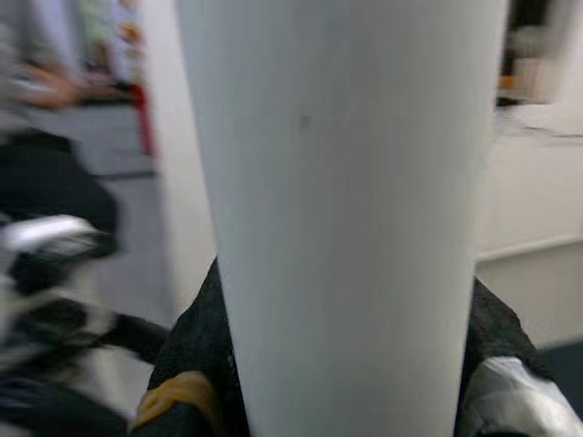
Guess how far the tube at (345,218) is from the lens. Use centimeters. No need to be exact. In camera coordinates, the tube at (345,218) has a depth of 5 cm.
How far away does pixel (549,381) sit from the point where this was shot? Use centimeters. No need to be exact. The z-distance from the camera to pixel (549,381) is 6 cm.
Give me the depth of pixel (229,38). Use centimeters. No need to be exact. The distance between the lens and pixel (229,38) is 5 cm.
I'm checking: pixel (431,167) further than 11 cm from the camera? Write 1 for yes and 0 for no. 0
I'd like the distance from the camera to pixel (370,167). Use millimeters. The range from the camera to pixel (370,167) is 48 mm.
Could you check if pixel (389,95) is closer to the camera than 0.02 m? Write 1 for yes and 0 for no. 0
